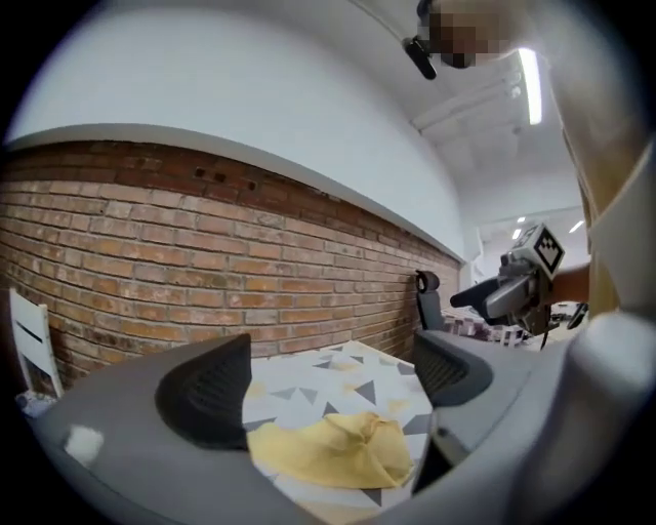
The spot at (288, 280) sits 557 mm from the camera.
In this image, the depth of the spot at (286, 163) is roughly 449 mm.
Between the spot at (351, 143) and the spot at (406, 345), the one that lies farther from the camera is the spot at (406, 345).
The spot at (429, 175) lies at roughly 1221 mm from the camera.
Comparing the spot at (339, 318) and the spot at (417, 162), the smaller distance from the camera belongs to the spot at (339, 318).
